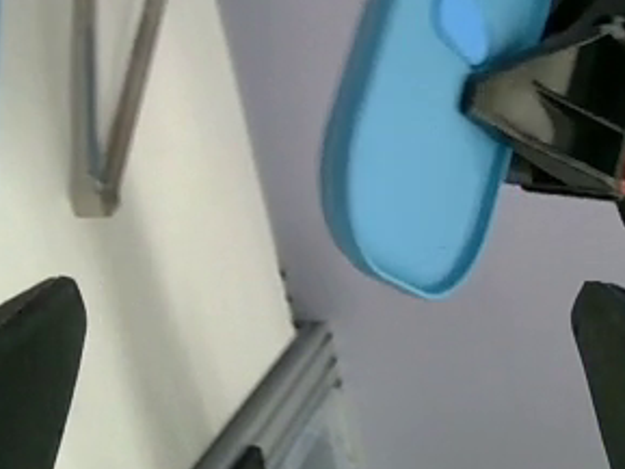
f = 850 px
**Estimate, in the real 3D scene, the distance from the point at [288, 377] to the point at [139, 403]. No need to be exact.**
About 24 cm

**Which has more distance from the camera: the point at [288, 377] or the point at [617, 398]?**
The point at [288, 377]

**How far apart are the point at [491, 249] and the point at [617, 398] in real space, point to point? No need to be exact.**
About 75 cm

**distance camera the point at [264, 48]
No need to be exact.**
About 86 cm

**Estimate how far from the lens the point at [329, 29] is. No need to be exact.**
About 83 cm

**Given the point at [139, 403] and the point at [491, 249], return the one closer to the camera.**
The point at [139, 403]

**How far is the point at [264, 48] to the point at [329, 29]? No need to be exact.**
About 7 cm

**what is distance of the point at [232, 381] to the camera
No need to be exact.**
About 77 cm

